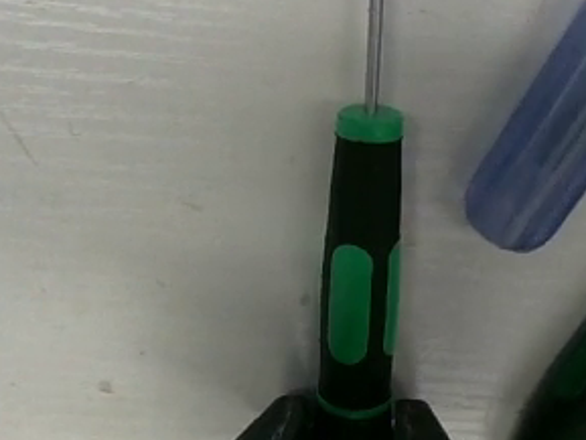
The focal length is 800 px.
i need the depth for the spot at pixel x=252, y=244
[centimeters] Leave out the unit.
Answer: 13.1
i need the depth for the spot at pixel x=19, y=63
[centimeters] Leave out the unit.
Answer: 11.9
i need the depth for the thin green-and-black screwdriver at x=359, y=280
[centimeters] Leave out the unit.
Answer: 12.3
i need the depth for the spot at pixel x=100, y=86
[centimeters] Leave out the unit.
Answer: 12.1
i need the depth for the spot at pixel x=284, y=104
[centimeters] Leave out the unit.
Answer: 12.3
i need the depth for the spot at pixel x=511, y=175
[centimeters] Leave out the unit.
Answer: 12.0
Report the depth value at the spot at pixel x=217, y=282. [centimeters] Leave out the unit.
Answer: 13.4
